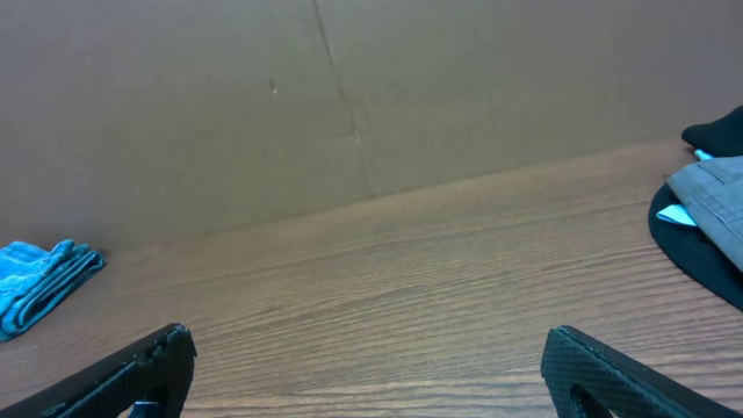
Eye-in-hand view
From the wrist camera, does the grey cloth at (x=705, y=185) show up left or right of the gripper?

Right.

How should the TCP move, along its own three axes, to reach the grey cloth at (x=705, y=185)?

Right: 0.322 meters, down: 0.058 meters and forward: 0.265 meters.

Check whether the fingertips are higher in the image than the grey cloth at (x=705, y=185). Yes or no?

No.

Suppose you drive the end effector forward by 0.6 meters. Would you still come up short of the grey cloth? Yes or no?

No.

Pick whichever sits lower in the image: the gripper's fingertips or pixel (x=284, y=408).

Pixel (x=284, y=408).

